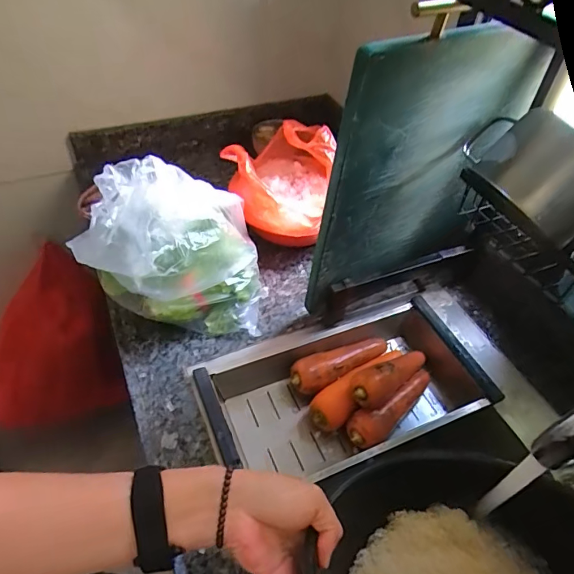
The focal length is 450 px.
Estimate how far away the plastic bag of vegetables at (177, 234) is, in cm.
59.7
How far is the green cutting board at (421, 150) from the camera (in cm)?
55.0
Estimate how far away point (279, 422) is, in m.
0.610
